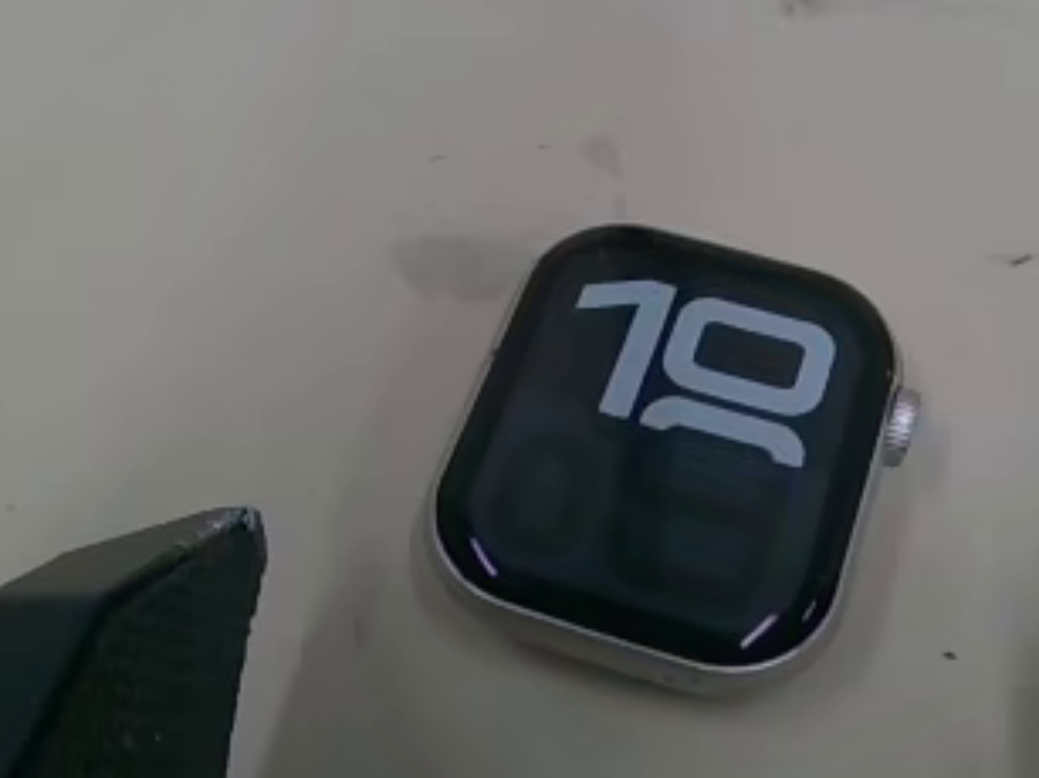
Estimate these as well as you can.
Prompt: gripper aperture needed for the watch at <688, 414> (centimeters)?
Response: ~3.6 centimeters

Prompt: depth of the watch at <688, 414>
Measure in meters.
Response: ~0.119 meters

